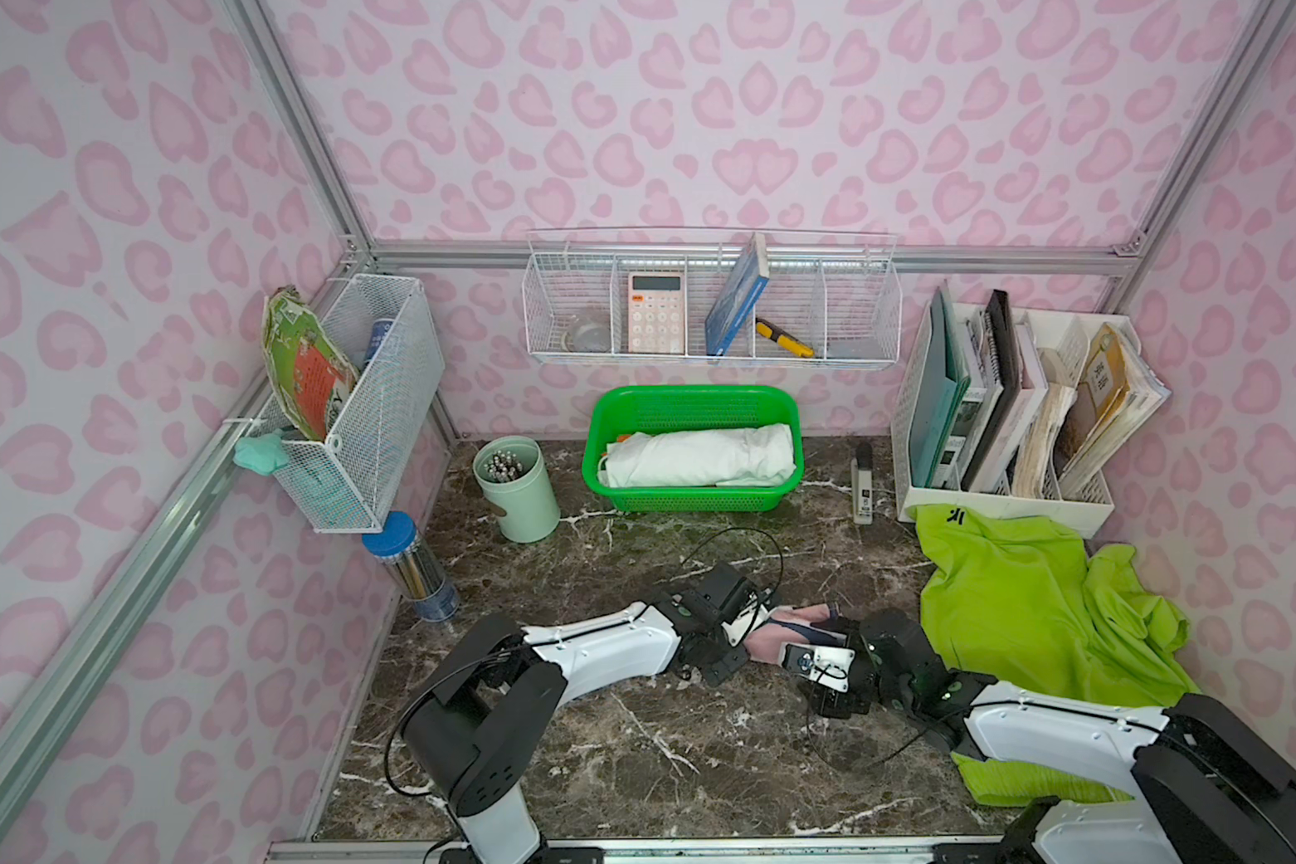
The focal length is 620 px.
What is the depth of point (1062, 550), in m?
1.02
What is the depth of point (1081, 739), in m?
0.51
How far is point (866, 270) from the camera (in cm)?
97.2
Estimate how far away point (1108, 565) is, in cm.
98.2
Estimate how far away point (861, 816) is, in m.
0.80
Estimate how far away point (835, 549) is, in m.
1.06
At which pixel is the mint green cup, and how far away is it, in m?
(512, 471), 0.944 m
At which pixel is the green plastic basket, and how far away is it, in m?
(648, 449), 1.043 m
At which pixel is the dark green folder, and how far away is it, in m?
(944, 384), 0.871 m
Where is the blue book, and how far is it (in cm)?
(746, 288), 88.2 cm
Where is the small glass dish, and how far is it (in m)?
(589, 335), 0.955 m
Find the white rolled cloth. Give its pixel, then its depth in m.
(753, 456), 1.025 m
